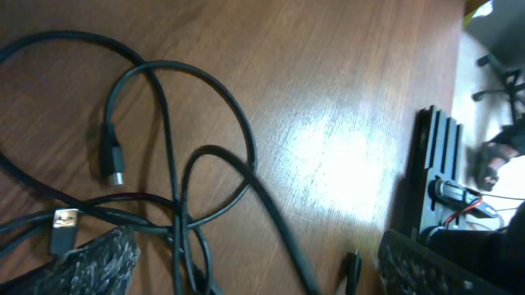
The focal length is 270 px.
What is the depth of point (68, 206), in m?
0.203
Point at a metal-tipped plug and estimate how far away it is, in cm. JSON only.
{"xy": [111, 156], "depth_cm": 20.8}
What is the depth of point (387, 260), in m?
0.092
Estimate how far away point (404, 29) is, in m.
0.422
